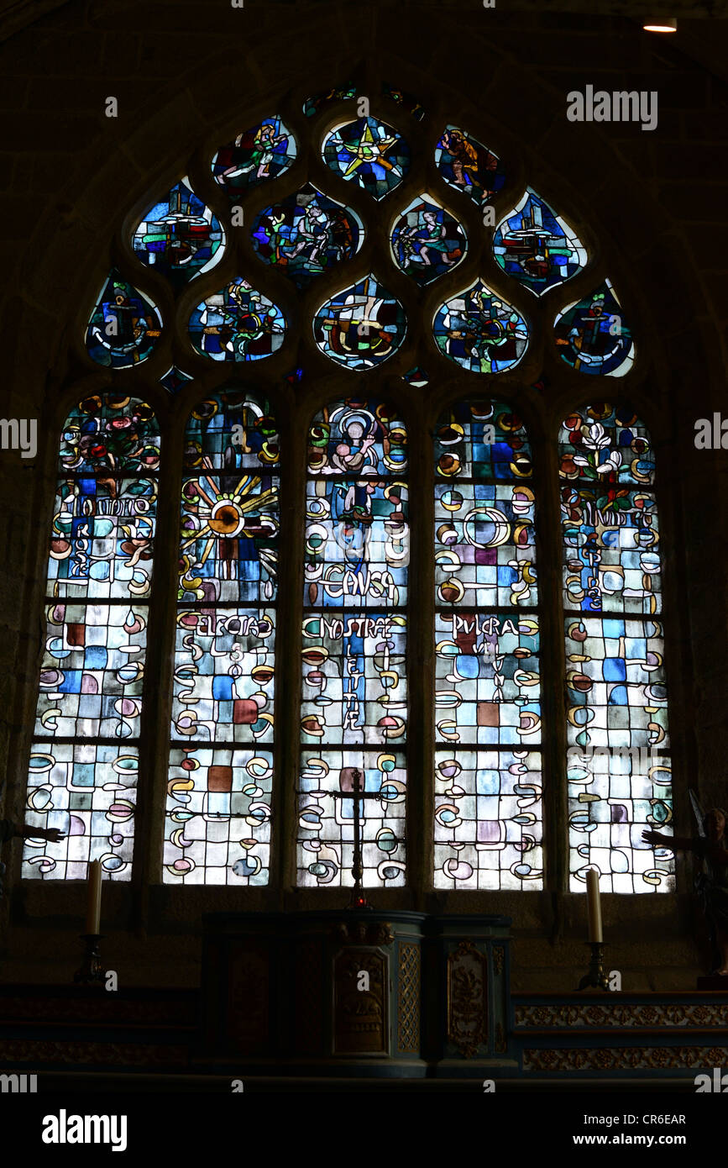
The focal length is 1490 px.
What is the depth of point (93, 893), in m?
6.375
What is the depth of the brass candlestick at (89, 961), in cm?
632.8
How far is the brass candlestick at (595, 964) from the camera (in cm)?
637.5
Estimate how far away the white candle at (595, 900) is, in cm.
643.0
